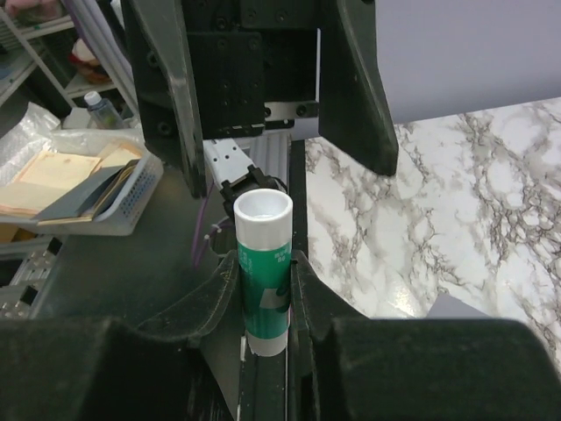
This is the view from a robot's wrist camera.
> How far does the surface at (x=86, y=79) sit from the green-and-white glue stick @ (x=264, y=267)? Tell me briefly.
Just about 106.1 in.
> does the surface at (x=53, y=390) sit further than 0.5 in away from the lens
yes
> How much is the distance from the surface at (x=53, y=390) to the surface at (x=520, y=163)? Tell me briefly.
Around 29.3 in.
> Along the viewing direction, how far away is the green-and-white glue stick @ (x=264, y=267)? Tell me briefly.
4.7 in or so.
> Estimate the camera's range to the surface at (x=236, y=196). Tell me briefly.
About 20.4 in.
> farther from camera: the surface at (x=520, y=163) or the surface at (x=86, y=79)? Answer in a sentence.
I'd go with the surface at (x=86, y=79).
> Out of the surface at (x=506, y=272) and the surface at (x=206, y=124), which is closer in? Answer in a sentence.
The surface at (x=206, y=124) is closest.
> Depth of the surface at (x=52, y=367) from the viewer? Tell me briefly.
Close to 1.2 in.
